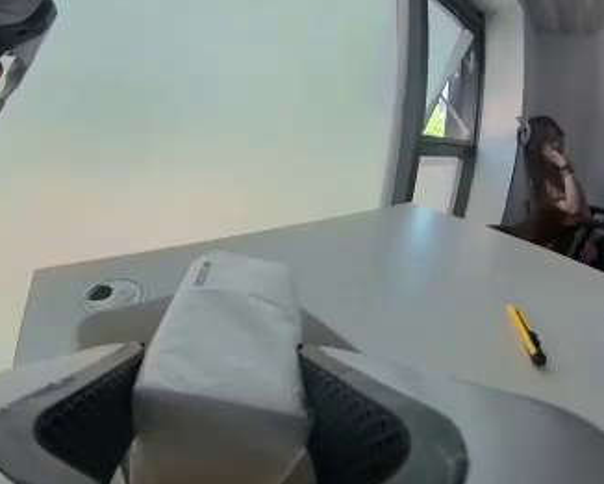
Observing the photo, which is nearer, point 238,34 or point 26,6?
point 26,6

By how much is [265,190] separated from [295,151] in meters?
0.161

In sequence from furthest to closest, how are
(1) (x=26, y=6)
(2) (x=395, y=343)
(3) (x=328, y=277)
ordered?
1. (3) (x=328, y=277)
2. (2) (x=395, y=343)
3. (1) (x=26, y=6)

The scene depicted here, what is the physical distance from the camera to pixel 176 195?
0.678 metres

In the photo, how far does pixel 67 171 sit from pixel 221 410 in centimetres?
67.3

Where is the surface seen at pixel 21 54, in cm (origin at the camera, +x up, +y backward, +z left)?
(11.8, -9.4, 16.7)

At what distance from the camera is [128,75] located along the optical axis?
497mm

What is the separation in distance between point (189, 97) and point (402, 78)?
0.903 meters

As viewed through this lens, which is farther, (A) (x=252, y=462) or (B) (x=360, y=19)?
(B) (x=360, y=19)

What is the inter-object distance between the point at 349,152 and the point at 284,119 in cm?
32.5

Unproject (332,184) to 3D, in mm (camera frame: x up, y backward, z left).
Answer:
(209, -1041, -116)

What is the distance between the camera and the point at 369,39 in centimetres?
93.1

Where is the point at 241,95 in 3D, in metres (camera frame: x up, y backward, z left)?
(0.403, -0.698, 0.150)

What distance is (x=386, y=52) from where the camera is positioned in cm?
100.7

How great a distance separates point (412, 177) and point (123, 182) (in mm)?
1119

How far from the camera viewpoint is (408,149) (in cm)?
115.9

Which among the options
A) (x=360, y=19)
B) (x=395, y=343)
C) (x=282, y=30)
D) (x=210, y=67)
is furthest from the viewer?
(x=360, y=19)

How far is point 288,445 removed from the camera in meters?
0.093

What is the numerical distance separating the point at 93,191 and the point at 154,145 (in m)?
0.192

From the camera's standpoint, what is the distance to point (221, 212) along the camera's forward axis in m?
0.785

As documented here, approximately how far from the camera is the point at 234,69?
0.658 meters

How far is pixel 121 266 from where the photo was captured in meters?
0.286

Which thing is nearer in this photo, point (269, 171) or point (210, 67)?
point (210, 67)
